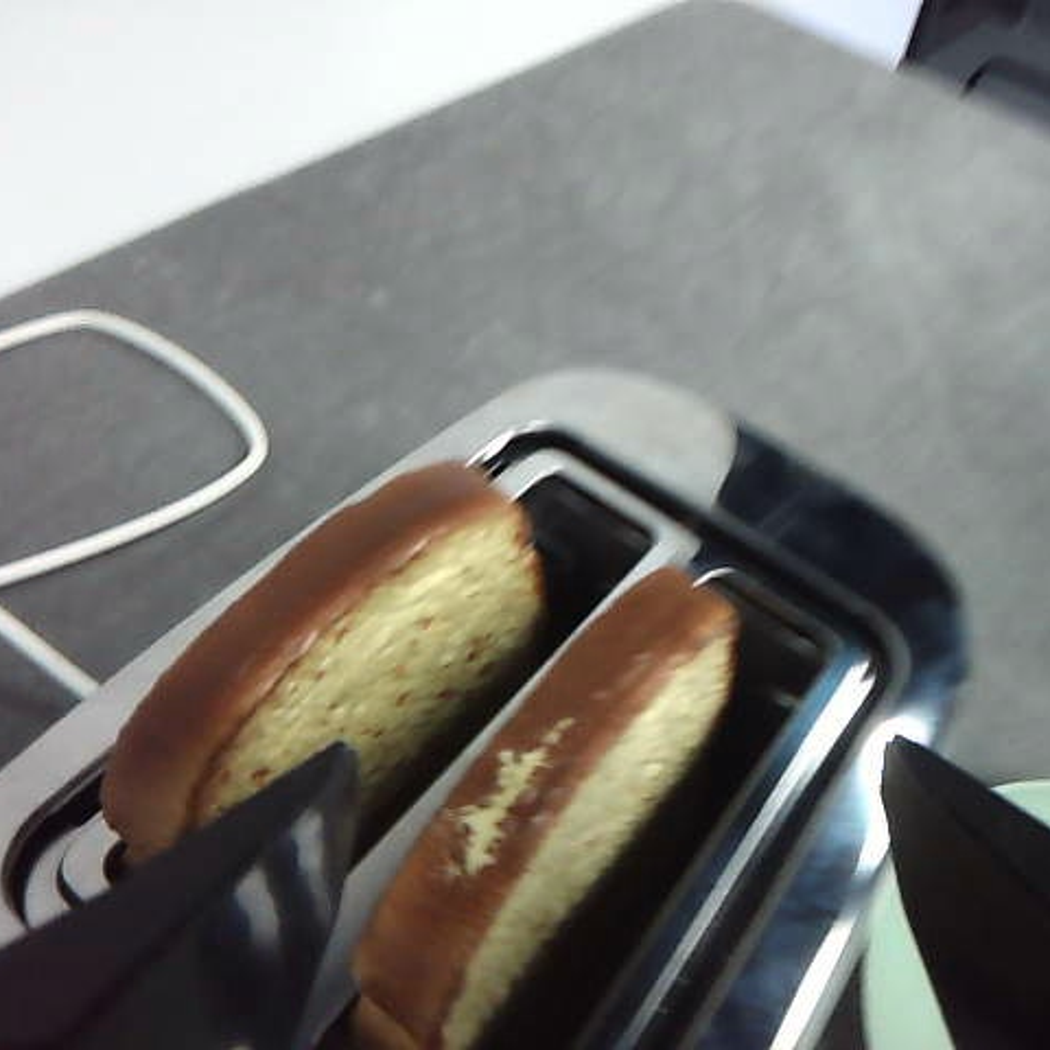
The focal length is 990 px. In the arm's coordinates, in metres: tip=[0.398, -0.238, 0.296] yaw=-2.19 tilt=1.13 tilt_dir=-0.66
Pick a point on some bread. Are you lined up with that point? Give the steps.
Bread: pixel (554, 799)
Spot straight below the gripper: (593, 1012)
Error right in the picture ≈ -0.009 m
Error up in the picture ≈ 0.019 m
Picture right, in the arm's axes = (cos(yaw), sin(yaw)) = (cos(-2.19), sin(-2.19)) = (-0.580, -0.814)
Picture up, in the arm's axes = (-sin(yaw), cos(yaw)) = (0.814, -0.580)
Move = error right × picture right + error up × picture up = -0.009 × (-0.580, -0.814) + 0.019 × (0.814, -0.580) = (0.021, -0.004) m
Target = tip + move = (0.398, -0.238) + (0.021, -0.004) = (0.419, -0.242) m
Distance to move = √(0.021² + (-0.004)²) = 0.021 m
Lined up (within 0.02 m)? 0.021 ≥ 0.02, so no
